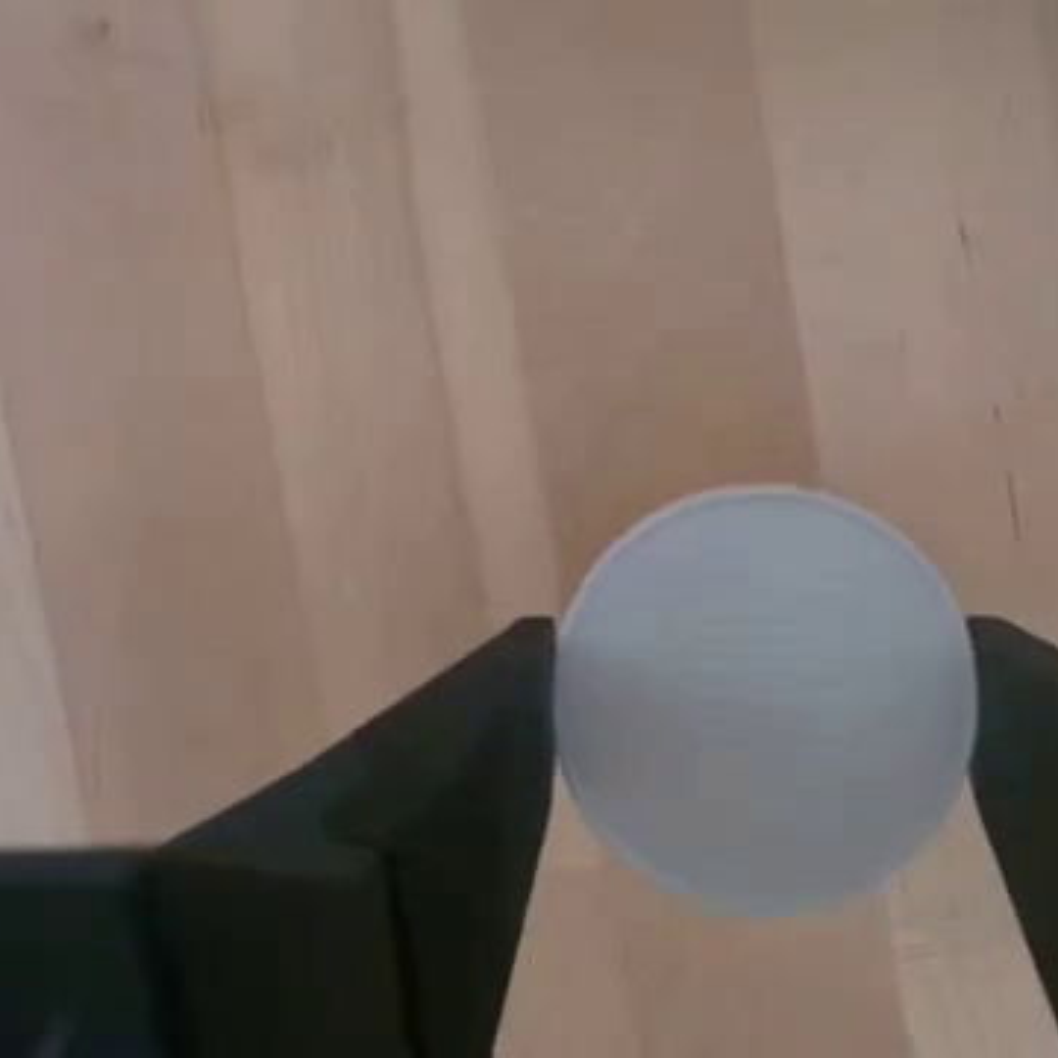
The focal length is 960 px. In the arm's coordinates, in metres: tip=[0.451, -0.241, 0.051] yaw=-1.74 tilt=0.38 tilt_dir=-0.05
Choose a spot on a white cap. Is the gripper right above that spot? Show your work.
White cap: at (762, 642)
Going straight down, the gripper lands at: (749, 692)
Gap right in the image ≈ 0.001 m
Gap up in the image ≈ 0.007 m
Image right, in the arm's axes = (cos(yaw), sin(yaw)) = (cos(-1.74), sin(-1.74)) = (-0.168, -0.986)
Image up, in the arm's axes = (-sin(yaw), cos(yaw)) = (0.986, -0.168)
Move = gap right · image right + gap up · image up = 0.001 · (-0.168, -0.986) + 0.007 · (0.986, -0.168) = (0.007, -0.002) m
New position = tip + move = (0.451, -0.241) + (0.007, -0.002) = (0.458, -0.243) m
Distance to move = √(0.007² + (-0.002)²) = 0.007 m
Lined up (within 0.02 m)? 0.007 < 0.02, so yes
